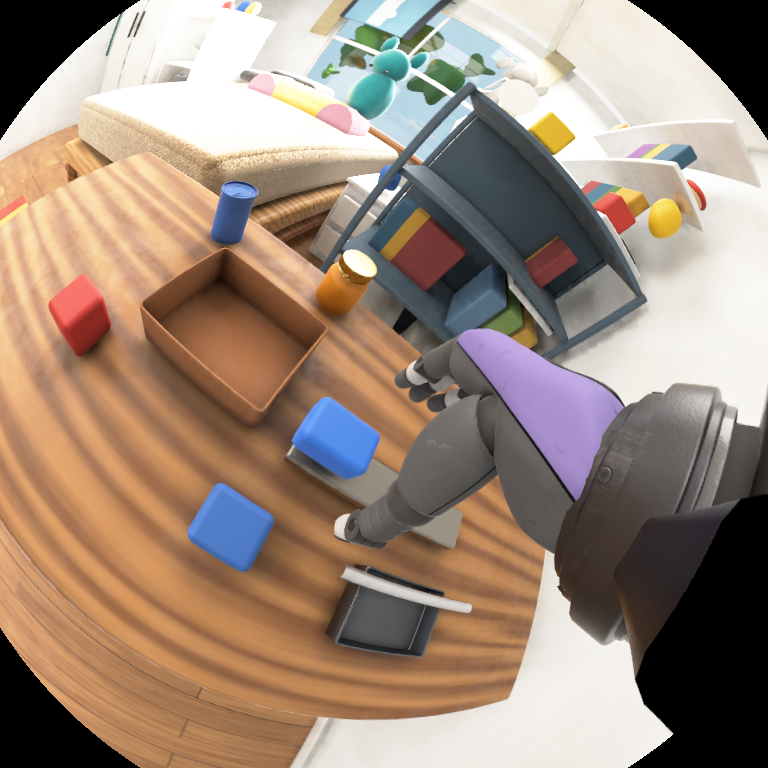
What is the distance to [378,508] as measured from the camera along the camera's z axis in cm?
10.6

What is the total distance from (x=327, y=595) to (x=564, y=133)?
4.205ft

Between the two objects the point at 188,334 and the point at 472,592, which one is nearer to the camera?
the point at 188,334

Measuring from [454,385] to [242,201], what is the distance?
48.3 cm

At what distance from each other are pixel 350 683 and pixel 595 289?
61.11 inches

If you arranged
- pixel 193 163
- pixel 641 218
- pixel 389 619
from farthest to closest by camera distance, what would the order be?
1. pixel 641 218
2. pixel 193 163
3. pixel 389 619

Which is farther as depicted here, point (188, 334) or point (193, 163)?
point (193, 163)

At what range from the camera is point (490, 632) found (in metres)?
0.311

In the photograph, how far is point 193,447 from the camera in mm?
228

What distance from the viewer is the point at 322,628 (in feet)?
0.689

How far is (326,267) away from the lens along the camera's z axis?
1.034m

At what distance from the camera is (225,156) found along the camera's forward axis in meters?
0.563

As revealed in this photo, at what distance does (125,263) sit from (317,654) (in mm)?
548

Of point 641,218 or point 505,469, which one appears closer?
point 505,469

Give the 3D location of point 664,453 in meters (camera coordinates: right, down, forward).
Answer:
(0.045, 0.011, 0.027)

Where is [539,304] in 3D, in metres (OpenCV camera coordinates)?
(0.560, -0.286, 0.850)

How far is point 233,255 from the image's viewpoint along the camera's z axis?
0.282 metres

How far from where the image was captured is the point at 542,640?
0.363 meters

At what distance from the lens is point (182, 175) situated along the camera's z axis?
0.339 meters

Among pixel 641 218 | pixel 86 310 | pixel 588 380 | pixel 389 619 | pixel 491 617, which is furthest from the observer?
pixel 641 218

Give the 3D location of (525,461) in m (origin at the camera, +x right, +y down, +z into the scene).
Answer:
(0.033, 0.018, 0.057)

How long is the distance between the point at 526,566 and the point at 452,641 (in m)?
0.247

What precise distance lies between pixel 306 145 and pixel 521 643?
182.5 cm
